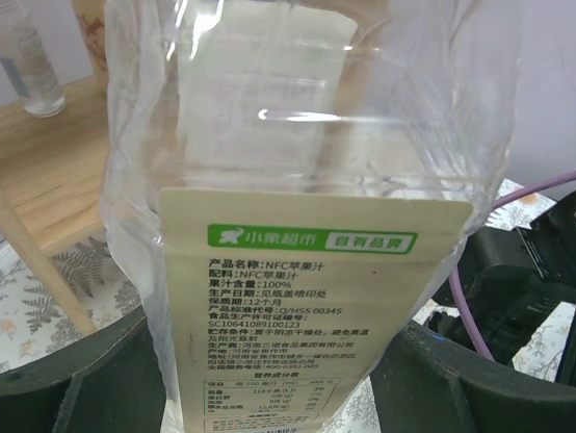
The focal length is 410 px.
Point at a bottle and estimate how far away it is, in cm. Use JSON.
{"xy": [10, 30], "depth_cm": 34.8}
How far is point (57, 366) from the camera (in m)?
0.081
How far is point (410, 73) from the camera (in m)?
0.072
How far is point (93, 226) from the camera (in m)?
0.342
